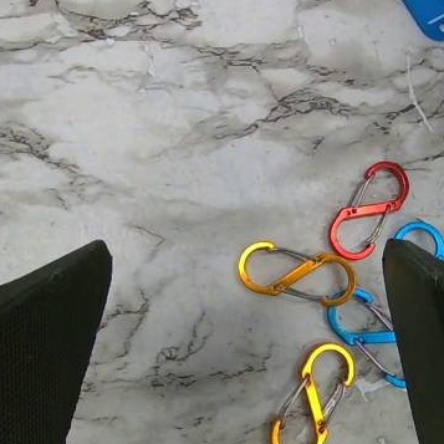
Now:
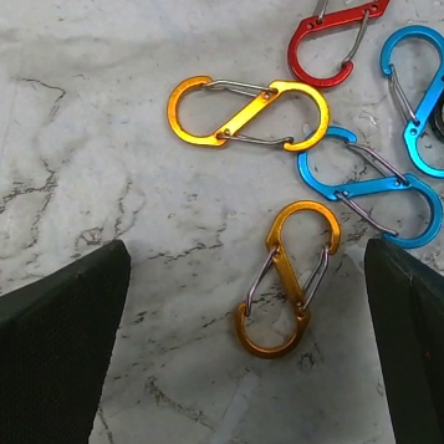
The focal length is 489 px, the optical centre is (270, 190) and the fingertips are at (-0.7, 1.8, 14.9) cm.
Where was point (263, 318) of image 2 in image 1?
[290, 430]
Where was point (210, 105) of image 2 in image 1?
[269, 262]
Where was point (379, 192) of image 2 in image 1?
[385, 341]
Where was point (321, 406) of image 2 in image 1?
out of view
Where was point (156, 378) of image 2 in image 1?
out of view
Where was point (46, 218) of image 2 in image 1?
[137, 335]
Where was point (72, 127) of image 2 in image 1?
[166, 267]
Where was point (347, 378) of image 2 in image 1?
out of view
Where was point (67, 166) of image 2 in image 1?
[158, 296]
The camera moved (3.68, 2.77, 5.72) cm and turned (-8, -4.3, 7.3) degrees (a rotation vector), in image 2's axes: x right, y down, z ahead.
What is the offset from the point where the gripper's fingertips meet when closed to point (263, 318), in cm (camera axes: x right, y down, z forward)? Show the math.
In image 1: (290, 430)
Lens distortion: small
With the camera's turn undone = (290, 430) rotated by (8, 4.3, -7.3) degrees = (350, 345)
Disparity in x = 350 − 263 = 87 px
Pixels from centre = 350 − 270 = 80 px
Depth = (focal length × move right − pixels from centre × move ahead) ÷ disparity = (489 × 3.68 − 80 × 5.72) ÷ 87 = (1799.52 − 457.6) ÷ 87 = 1341.92 ÷ 87 = 15.4 cm
Right of the camera = (x − centre x) × depth ÷ focal length = (263 − 270) × 15.4 ÷ 489 = -0.2 cm
Down from the camera = (y − centre y) × depth ÷ focal length = (318 − 190) × 15.4 ÷ 489 = 4.0 cm
Offset = (right, down, depth) − fingertips = (-0.2, 4.0, 15.4) − (-0.7, 1.8, 14.9) = (0.5, 2.2, 0.5) cm
If I closed now, would that point be between the fingertips? maybe
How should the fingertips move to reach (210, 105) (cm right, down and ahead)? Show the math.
In image 1: (269, 262)
Lens distortion: small
With the camera's turn undone = (269, 262) rotated by (8, 4.3, -7.3) degrees = (310, 191)
Disparity in x = 310 − 210 = 100 px
Pixels from centre = 310 − 270 = 40 px
Depth = (focal length × move right − pixels from centre × move ahead) ÷ disparity = (489 × 3.68 − 40 × 5.72) ÷ 100 = (1799.52 − 228.8) ÷ 100 = 1570.72 ÷ 100 = 15.7 cm
Right of the camera = (x − centre x) × depth ÷ focal length = (210 − 270) × 15.7 ÷ 489 = -1.9 cm
Down from the camera = (y − centre y) × depth ÷ focal length = (105 − 190) × 15.7 ÷ 489 = -2.7 cm
Offset = (right, down, depth) − fingertips = (-1.9, -2.7, 15.7) − (-0.7, 1.8, 14.9) = (-1.2, -4.5, 0.8) cm
If I closed now, would that point be between the fingertips? no
